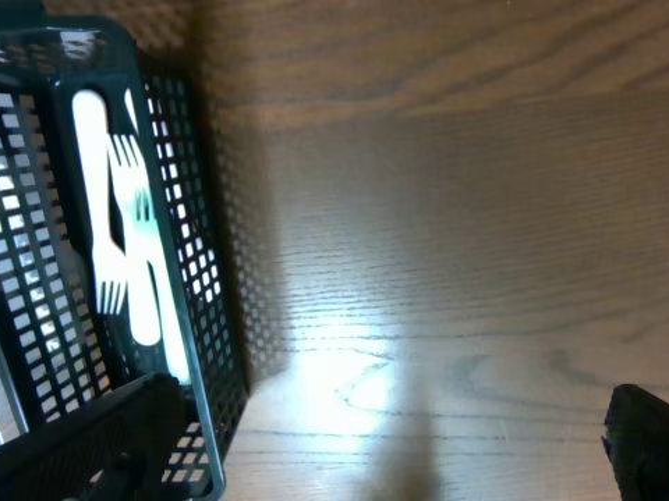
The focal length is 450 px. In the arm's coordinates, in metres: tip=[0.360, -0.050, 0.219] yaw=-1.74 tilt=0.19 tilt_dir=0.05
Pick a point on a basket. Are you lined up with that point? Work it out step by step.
Basket: pixel (27, 56)
Spot straight below the gripper: (405, 217)
Offset right in the picture ≈ -0.213 m
Offset up in the picture ≈ 0.099 m
Picture right, in the arm's axes = (cos(yaw), sin(yaw)) = (cos(-1.74), sin(-1.74)) = (-0.168, -0.986)
Picture up, in the arm's axes = (-sin(yaw), cos(yaw)) = (0.986, -0.168)
Move = offset right * picture right + offset up * picture up = -0.213 * (-0.168, -0.986) + 0.099 * (0.986, -0.168) = (0.133, 0.193) m
Target = tip + move = (0.360, -0.050) + (0.133, 0.193) = (0.493, 0.143) m
Length of the move = sqrt(0.133^2 + 0.193^2) = 0.234 m
Lined up (within 0.02 m)? 0.234 >= 0.02, so no
